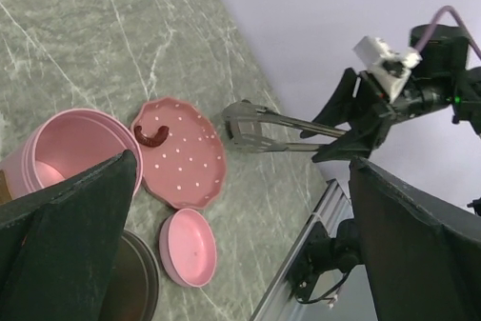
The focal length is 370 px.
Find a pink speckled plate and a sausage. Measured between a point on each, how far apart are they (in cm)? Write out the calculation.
Pink speckled plate: pixel (184, 169), depth ≈ 62.0 cm
Sausage: pixel (158, 139), depth ≈ 59.0 cm
Difference in the image plane ≈ 6.2 cm
Depth difference = 62.0 - 59.0 = 3.0 cm
Total distance = sqrt(difference in the image plane^2 + depth difference^2) = sqrt(6.2^2 + 3.0^2) = 6.9 cm
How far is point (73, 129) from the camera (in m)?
0.383
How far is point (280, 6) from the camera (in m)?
0.956
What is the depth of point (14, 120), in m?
0.451
